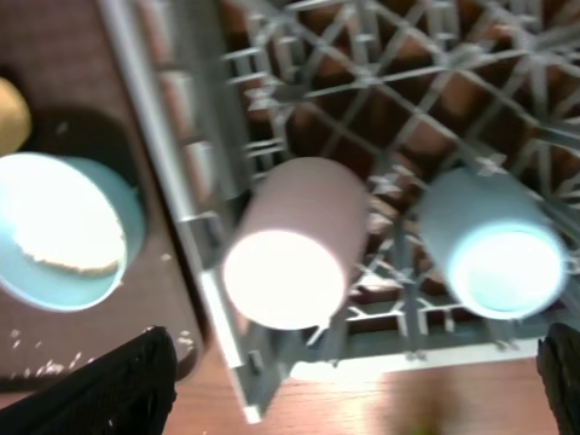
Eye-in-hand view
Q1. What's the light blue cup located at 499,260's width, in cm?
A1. About 6.0 centimeters.

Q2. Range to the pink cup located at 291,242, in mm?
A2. About 175 millimeters.

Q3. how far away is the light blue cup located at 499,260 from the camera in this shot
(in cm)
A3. About 18.6 centimeters.

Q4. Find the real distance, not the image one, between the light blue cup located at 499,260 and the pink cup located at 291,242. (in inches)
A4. About 3.9 inches.

